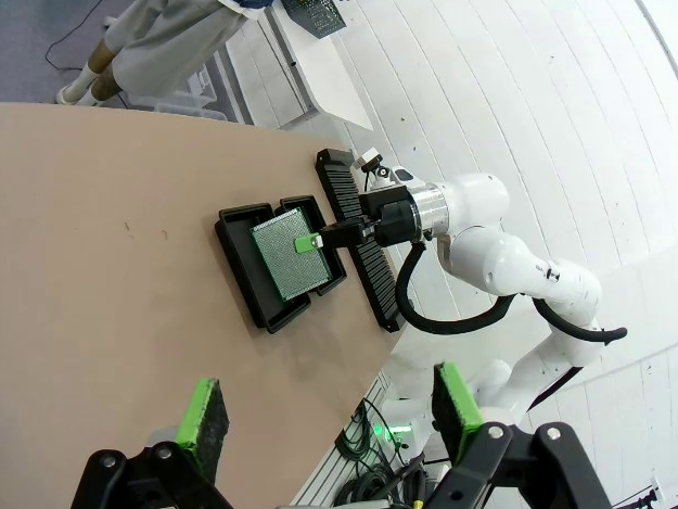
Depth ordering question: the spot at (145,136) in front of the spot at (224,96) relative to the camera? yep
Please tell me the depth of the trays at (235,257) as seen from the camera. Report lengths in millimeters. 547
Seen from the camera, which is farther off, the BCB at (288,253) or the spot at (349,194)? spot at (349,194)
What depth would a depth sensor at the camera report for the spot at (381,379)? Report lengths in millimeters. 1164
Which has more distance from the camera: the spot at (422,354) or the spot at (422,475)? spot at (422,354)
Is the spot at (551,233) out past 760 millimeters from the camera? yep
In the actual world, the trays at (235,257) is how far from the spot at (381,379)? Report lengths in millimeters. 776
